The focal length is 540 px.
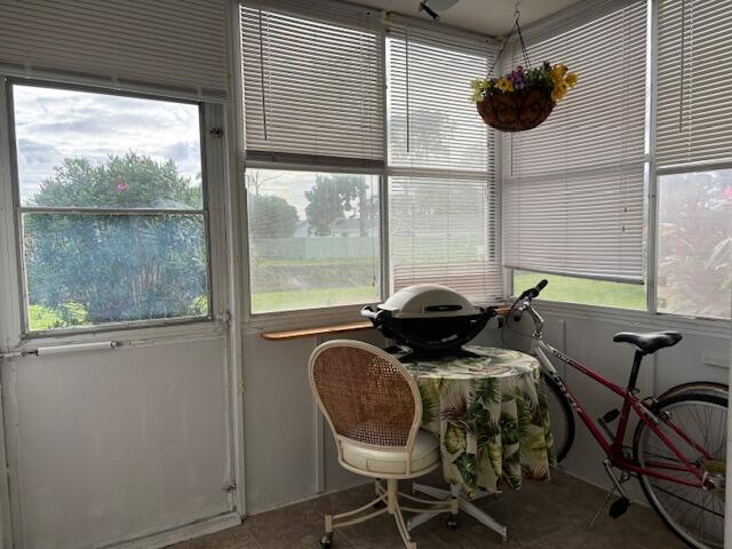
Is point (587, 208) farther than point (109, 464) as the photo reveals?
Yes

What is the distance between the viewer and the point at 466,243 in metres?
3.54

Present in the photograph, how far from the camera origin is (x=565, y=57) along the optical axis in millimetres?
3186

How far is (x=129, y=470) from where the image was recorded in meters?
2.54

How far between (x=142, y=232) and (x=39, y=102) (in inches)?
26.6

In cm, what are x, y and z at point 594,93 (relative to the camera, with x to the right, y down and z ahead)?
(128, -102, 304)

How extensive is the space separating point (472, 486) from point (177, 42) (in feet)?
7.76

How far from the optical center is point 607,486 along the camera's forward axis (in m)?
3.04

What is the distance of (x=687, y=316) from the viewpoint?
262cm

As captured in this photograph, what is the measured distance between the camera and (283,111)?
285 centimetres

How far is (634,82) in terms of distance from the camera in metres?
2.82

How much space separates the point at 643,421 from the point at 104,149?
283cm

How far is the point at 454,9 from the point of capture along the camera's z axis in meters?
3.14

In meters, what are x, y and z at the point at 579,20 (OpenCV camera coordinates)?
(1.22, -1.45, 3.09)

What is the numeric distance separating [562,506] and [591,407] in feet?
1.88

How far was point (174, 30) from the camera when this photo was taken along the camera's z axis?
250cm

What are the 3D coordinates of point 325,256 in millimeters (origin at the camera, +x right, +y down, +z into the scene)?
(-228, -100, 3037)

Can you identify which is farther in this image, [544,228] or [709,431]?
[544,228]

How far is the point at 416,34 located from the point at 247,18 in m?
1.07

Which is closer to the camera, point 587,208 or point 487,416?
point 487,416

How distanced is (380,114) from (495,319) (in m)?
1.53
